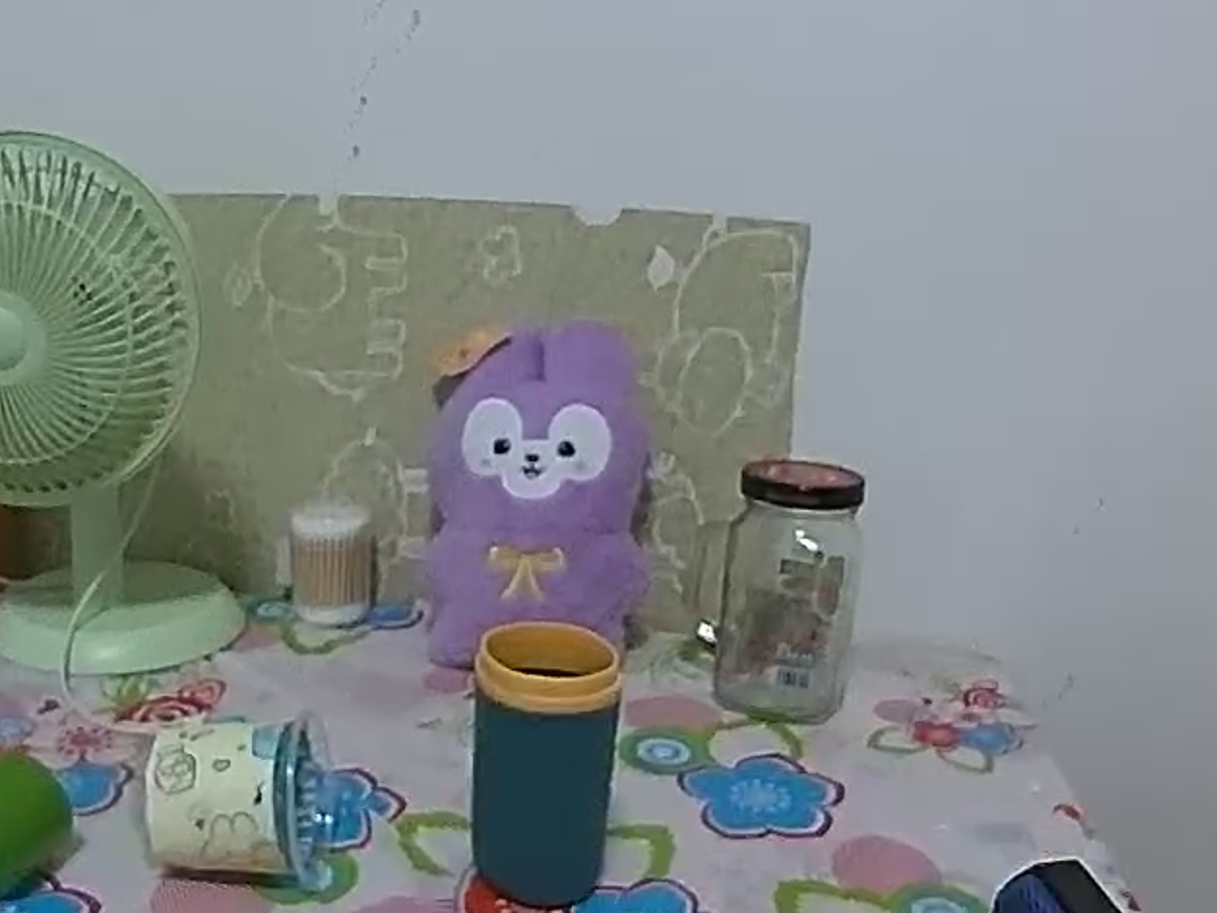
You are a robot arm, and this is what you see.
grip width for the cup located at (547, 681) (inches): 2.2
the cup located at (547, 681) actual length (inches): 4.7
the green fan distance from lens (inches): 23.9
